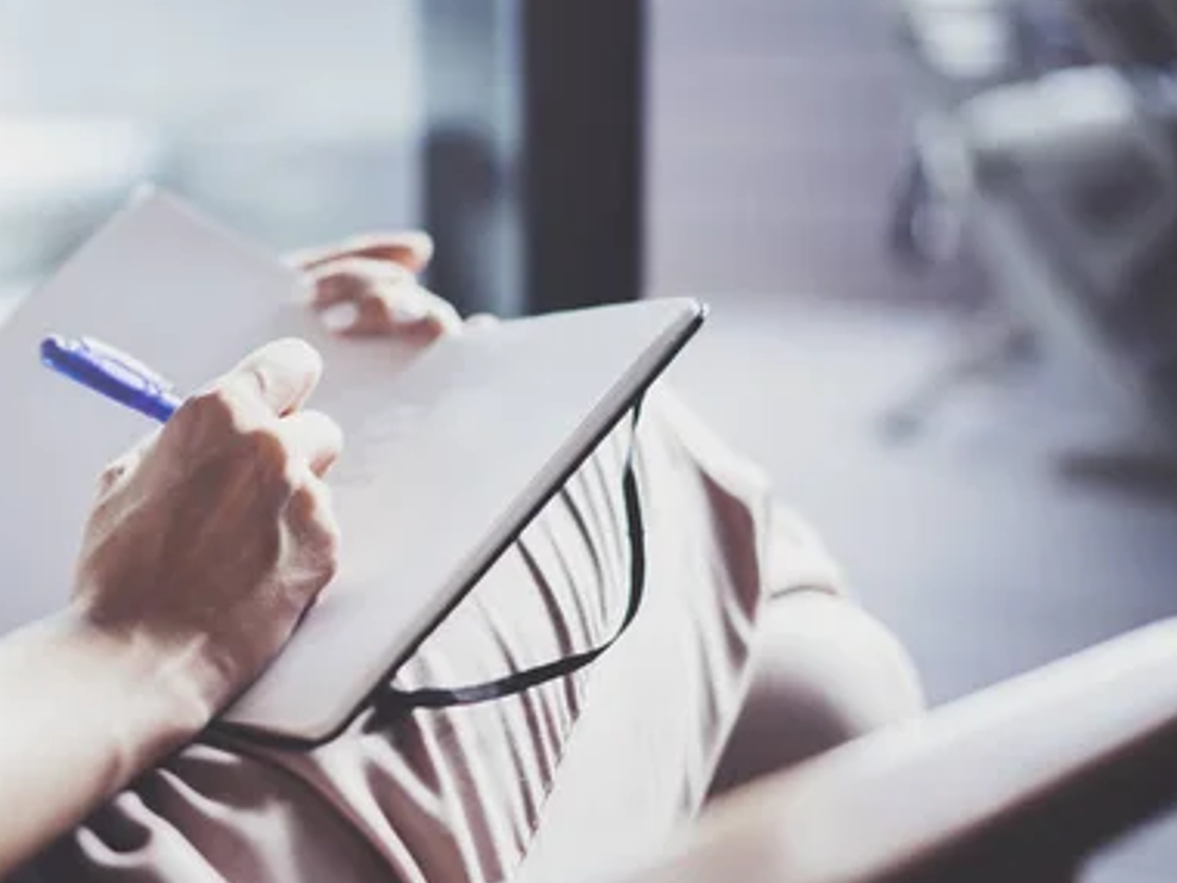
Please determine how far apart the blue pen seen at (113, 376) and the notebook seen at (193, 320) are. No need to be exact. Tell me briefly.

I'd say 8 cm.

